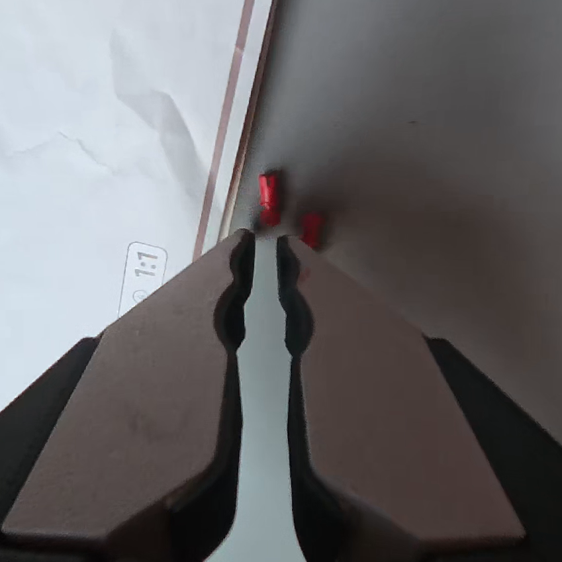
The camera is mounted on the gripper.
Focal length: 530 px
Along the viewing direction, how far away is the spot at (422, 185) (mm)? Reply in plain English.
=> The distance from the camera to the spot at (422, 185) is 154 millimeters.
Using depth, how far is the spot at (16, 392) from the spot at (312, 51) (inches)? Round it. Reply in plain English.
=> As the crow flies, the spot at (16, 392) to the spot at (312, 51) is 5 inches.
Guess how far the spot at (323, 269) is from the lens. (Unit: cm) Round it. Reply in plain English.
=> From the viewpoint of this photo, the spot at (323, 269) is 12 centimeters away.
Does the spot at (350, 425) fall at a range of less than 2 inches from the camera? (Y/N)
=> N
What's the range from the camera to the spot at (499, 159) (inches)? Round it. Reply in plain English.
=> From the lens, the spot at (499, 159) is about 6 inches away.
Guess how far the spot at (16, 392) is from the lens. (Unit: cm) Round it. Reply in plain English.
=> From the viewpoint of this photo, the spot at (16, 392) is 17 centimeters away.
